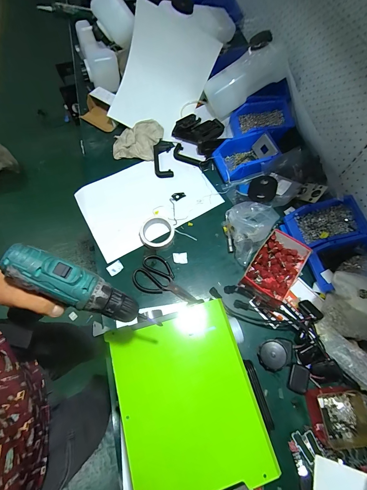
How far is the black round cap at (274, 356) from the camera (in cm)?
59.1
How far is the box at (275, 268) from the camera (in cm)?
65.3
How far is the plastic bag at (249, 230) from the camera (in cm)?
67.7
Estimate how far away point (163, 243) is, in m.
0.700
